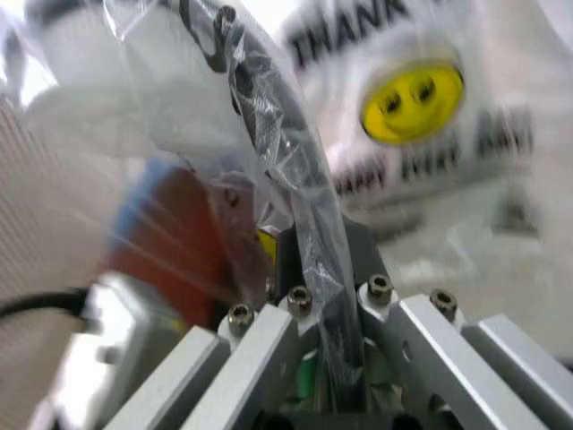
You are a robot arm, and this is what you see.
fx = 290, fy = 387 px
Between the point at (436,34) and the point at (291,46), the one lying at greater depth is the point at (291,46).
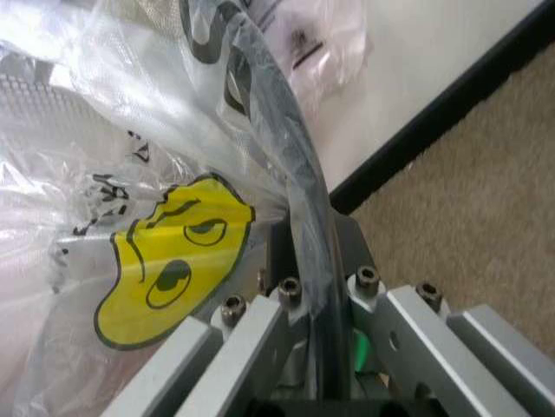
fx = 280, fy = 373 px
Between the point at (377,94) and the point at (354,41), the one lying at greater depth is the point at (377,94).
